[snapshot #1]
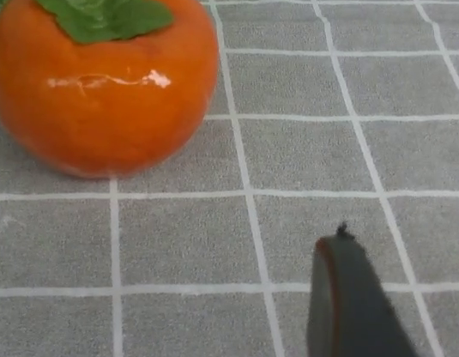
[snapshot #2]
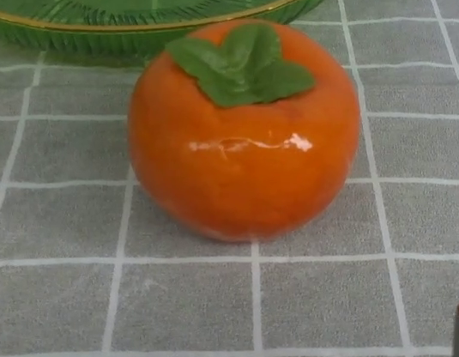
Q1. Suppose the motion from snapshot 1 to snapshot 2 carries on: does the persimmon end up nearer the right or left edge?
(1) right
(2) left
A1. (1)

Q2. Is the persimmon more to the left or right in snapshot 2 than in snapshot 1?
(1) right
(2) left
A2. (1)

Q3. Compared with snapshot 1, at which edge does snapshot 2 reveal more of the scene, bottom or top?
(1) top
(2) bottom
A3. (1)

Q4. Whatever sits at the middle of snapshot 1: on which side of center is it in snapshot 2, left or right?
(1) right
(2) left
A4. (1)

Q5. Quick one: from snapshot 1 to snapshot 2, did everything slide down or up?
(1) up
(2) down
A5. (2)

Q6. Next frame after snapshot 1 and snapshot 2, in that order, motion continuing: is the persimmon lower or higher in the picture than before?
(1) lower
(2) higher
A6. (1)

